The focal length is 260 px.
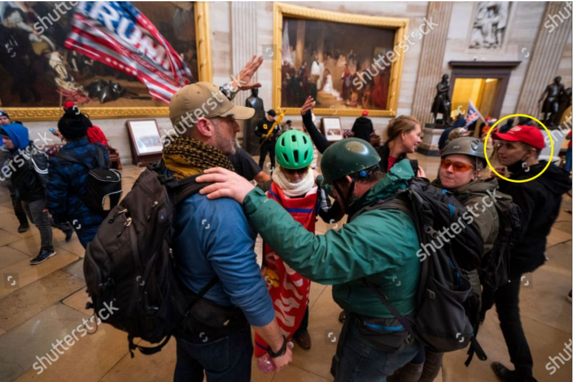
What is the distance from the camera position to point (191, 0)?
8.08 metres

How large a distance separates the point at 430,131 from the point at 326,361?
37.9 ft

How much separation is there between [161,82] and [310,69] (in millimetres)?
5990

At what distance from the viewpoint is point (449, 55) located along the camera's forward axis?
11930 mm

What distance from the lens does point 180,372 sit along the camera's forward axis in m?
1.46

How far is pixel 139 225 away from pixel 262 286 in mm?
530

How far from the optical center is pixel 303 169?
1.80 metres

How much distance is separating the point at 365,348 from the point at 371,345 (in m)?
0.03

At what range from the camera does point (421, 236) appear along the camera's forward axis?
1.06 m

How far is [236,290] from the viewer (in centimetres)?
103

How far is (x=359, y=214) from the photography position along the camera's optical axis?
1.19m

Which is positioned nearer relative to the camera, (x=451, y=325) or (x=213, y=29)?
(x=451, y=325)

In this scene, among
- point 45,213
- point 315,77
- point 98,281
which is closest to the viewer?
point 98,281

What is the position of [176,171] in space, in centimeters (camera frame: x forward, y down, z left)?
(113, -8, 47)

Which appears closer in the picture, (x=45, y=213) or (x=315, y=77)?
(x=45, y=213)

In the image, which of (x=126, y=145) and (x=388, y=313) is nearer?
(x=388, y=313)

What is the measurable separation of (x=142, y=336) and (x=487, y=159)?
7.32 ft

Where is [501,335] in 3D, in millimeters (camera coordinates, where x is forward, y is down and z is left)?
(2570, 1412, -2100)

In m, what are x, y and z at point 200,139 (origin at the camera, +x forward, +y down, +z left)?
(1.18, -0.23, 0.38)

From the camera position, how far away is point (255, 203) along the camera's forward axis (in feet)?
3.31

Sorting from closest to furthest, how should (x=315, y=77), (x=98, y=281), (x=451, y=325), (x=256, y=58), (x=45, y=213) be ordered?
1. (x=98, y=281)
2. (x=451, y=325)
3. (x=256, y=58)
4. (x=45, y=213)
5. (x=315, y=77)

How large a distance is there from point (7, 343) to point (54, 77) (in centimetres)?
695

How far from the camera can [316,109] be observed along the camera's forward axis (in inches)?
455
